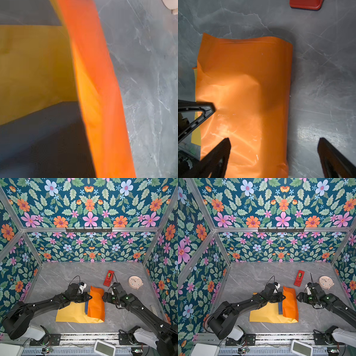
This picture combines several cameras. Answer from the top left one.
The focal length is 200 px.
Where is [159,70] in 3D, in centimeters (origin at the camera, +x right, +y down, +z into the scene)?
(13.7, -3.3, 38.1)

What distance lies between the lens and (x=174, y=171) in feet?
1.34

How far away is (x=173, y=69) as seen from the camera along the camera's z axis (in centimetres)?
43.1

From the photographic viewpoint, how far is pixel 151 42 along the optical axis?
36.0 centimetres

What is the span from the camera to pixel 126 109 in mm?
293

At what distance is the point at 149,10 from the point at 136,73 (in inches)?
4.86

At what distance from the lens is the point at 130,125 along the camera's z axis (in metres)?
0.30

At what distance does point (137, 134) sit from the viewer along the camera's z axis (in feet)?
1.03

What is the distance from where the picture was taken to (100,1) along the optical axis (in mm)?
263

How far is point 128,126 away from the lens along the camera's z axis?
29.5 centimetres

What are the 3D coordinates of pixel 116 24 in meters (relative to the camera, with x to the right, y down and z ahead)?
(0.039, -0.085, 0.285)

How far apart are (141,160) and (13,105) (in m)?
0.23

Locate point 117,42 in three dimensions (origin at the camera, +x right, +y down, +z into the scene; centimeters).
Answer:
(4.0, -6.1, 28.5)

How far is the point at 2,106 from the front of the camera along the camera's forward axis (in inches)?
6.65
